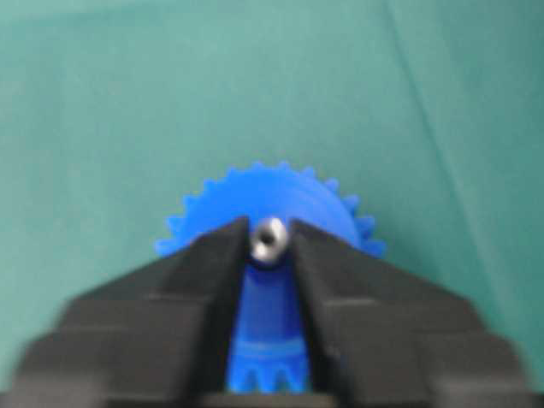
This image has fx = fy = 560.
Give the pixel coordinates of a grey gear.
not found
